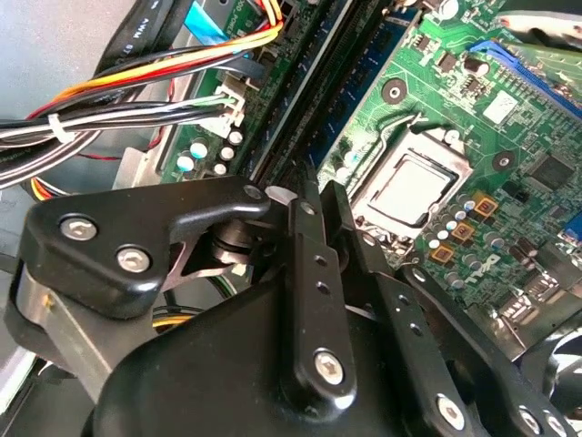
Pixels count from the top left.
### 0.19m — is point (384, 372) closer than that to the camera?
Yes.

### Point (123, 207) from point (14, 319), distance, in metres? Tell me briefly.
Best guess: 0.034m.

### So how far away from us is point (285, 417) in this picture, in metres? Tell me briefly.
Looks like 0.060m.

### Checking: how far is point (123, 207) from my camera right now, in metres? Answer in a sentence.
Point (123, 207) sits about 0.082m away.

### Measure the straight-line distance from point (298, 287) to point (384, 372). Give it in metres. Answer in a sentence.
I get 0.026m.

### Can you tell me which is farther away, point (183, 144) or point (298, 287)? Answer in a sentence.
I'd go with point (183, 144).

